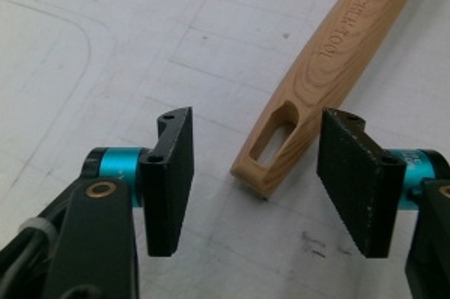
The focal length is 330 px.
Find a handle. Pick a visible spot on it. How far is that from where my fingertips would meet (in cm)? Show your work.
Where the fingertips would meet: pixel (253, 140), depth ~ 11.4 cm
Handle: pixel (337, 53), depth ~ 11.3 cm
Forward = object depth - fingertip depth = 11.3 - 11.4 = -0.1 cm
Right of the fingertips ~ 2.9 cm
Down from the fingertips ~ -3.0 cm
Straight-line distance = sqrt(forward**2 + right**2 + down**2) = sqrt((-0.1)**2 + 2.9**2 + (-3.0)**2) = 4.2 cm
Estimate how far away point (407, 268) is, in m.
0.073
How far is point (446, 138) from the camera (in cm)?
11.4
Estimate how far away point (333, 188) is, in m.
0.087
